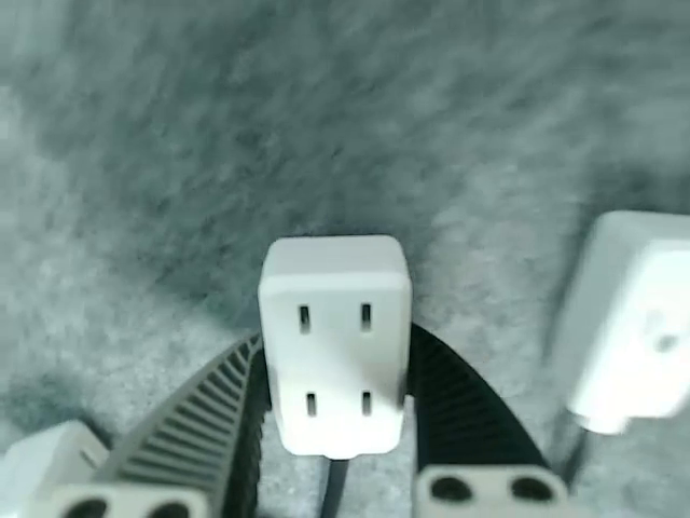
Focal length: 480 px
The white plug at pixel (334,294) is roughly 3.0 cm across.
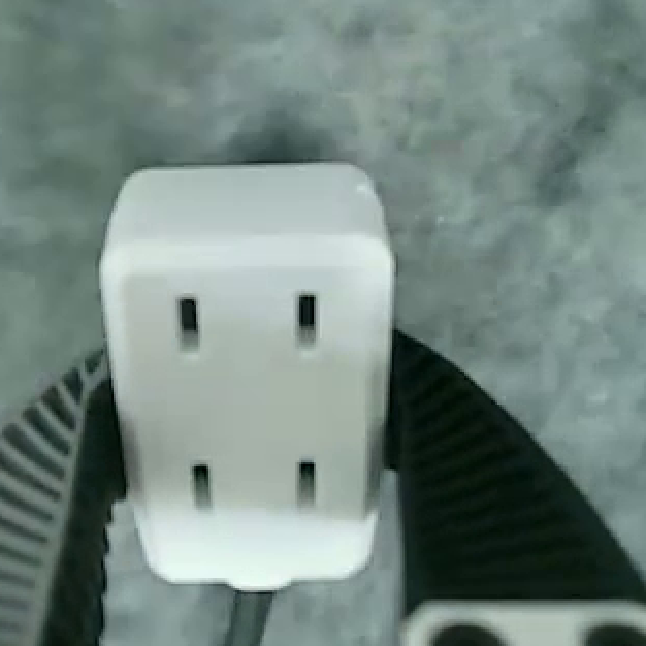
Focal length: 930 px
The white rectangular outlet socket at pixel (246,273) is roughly 3.1 cm across.
